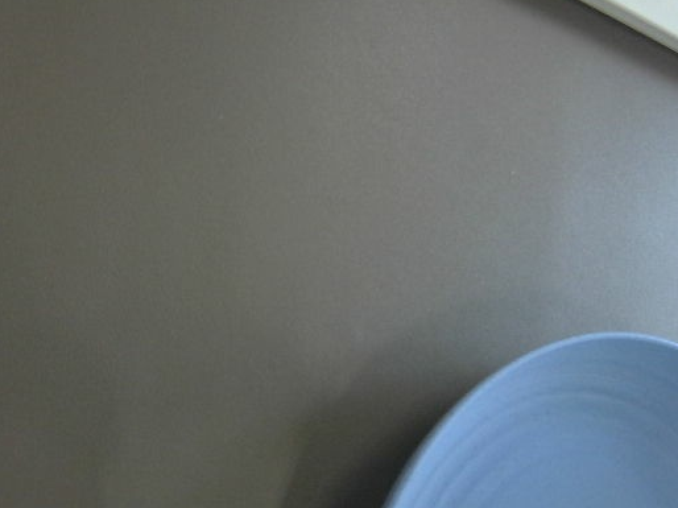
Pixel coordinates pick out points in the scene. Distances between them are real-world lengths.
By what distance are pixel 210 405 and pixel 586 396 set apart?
14.1 centimetres

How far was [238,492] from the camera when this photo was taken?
189 mm

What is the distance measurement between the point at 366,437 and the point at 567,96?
0.176 meters

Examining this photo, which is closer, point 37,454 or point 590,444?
point 37,454

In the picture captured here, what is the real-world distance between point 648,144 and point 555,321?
0.106 m

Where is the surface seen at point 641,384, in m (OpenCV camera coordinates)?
(0.116, 0.050, 0.237)

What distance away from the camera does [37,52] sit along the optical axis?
0.191 metres

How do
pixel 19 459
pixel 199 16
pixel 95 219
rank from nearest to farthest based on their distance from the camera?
pixel 19 459 → pixel 95 219 → pixel 199 16

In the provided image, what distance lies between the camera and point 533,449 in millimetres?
226

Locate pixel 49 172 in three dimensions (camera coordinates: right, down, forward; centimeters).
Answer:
(-8.8, -2.5, 18.5)

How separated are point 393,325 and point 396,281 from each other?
0.053 ft

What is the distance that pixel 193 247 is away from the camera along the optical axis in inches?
7.79

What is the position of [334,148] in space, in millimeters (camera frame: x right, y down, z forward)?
(-2, -39, 225)

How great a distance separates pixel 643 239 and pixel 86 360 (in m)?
0.236

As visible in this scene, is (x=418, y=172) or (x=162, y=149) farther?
(x=418, y=172)

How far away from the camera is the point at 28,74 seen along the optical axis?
0.617 feet

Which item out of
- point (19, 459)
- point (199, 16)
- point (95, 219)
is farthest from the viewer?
point (199, 16)

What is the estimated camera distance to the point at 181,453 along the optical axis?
0.605 feet

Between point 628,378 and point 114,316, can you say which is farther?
point 628,378

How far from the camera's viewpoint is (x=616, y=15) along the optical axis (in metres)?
0.293

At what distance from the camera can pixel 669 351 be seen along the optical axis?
0.752 feet

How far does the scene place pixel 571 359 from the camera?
221 mm
